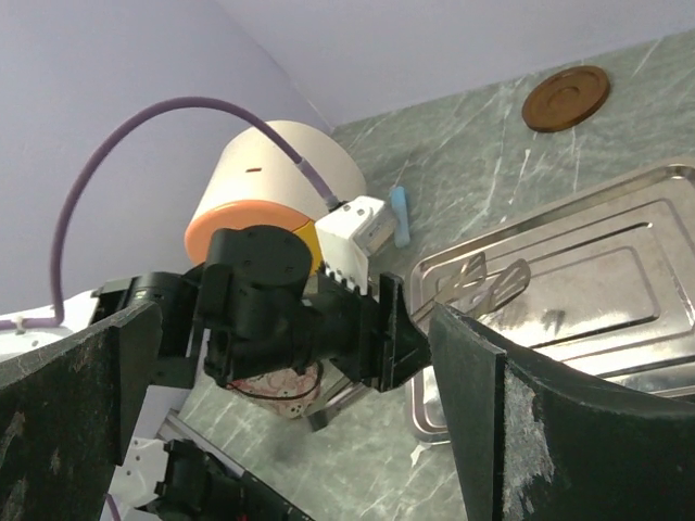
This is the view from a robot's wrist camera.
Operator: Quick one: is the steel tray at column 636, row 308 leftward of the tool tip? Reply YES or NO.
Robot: NO
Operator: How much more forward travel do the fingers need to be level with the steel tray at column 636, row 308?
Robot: 16.6 centimeters ahead.
